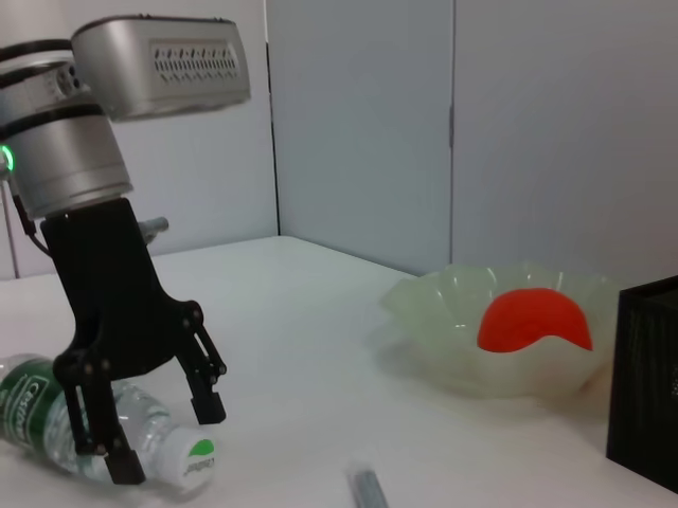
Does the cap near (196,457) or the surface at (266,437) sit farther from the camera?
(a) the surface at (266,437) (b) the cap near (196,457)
a
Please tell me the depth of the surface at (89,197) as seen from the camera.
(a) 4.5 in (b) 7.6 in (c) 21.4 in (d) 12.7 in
d
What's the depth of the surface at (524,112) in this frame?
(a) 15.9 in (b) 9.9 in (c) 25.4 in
c
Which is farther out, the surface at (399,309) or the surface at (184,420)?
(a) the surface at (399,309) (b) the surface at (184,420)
a
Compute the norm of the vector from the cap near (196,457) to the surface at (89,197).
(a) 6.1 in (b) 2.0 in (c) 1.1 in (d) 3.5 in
a
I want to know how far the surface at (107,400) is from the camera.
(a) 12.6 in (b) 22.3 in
a
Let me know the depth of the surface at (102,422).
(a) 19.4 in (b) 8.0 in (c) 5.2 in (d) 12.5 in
d
